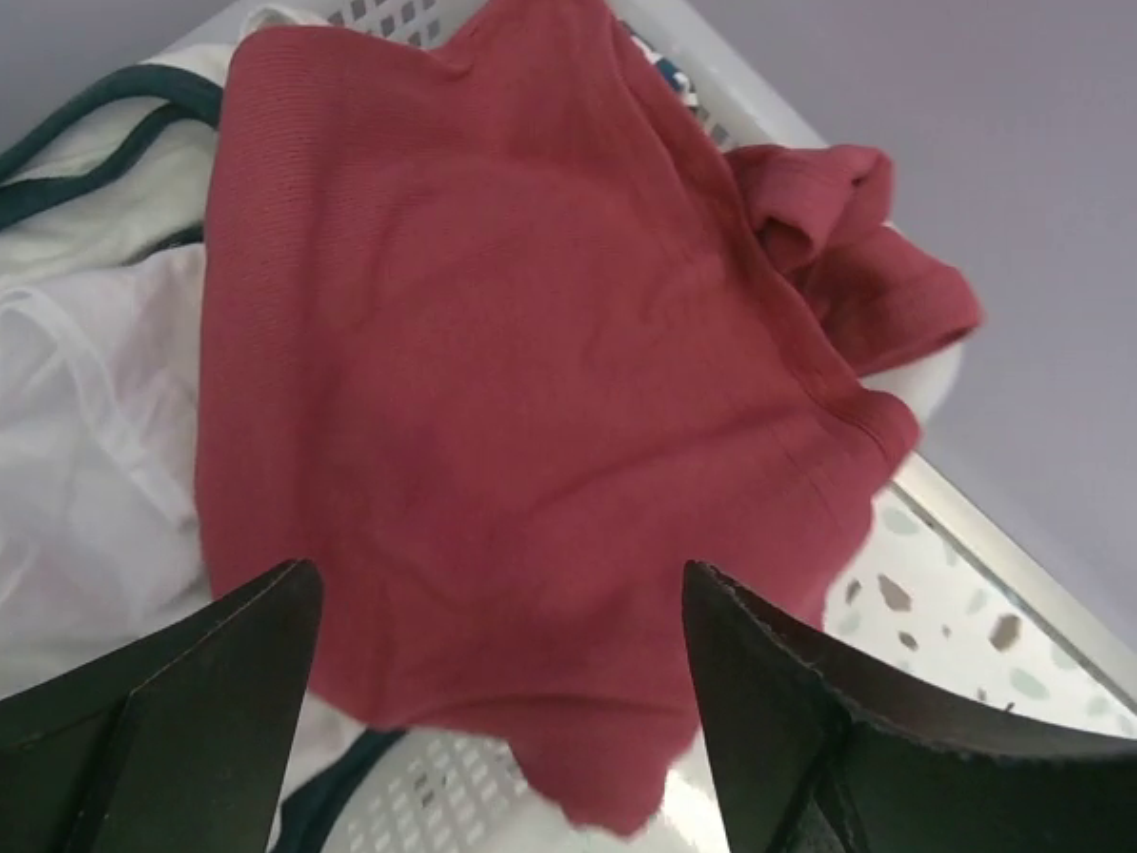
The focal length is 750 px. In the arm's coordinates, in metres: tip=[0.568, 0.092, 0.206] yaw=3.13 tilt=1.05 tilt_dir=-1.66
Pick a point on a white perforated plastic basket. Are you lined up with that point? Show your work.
White perforated plastic basket: at (429, 834)
Where the gripper would land if lowered vertically: (470, 590)
Offset right in the picture ≈ -0.011 m
Offset up in the picture ≈ -0.100 m
Picture right, in the arm's axes = (cos(yaw), sin(yaw)) = (cos(3.13), sin(3.13)) = (-1.000, 0.012)
Picture up, in the arm's axes = (-sin(yaw), cos(yaw)) = (-0.012, -1.000)
Move = offset right * picture right + offset up * picture up = -0.011 * (-1.000, 0.012) + (-0.100) * (-0.012, -1.000) = (0.012, 0.100) m
Goal = tip + move = (0.568, 0.092) + (0.012, 0.100) = (0.580, 0.192) m
Distance to move = sqrt(0.012^2 + 0.100^2) = 0.101 m
Lined up (within 0.02 m)? 0.101 >= 0.02, so no
